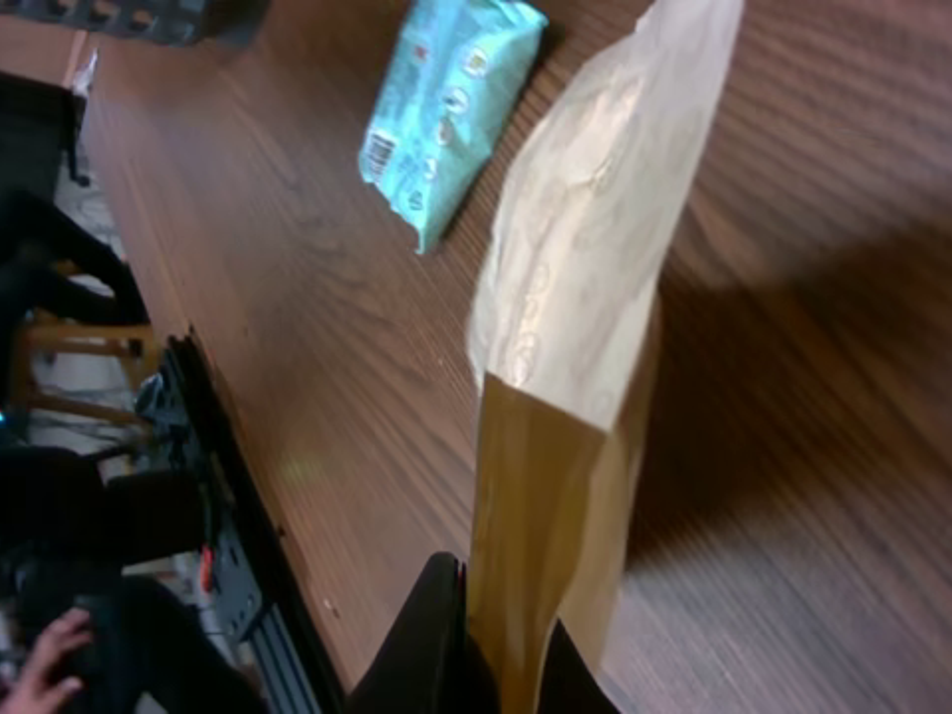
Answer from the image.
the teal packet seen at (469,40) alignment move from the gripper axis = 1.3 centimetres left / 7.9 centimetres up
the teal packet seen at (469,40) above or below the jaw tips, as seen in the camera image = above
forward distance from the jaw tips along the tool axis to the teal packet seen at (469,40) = 23.0 centimetres
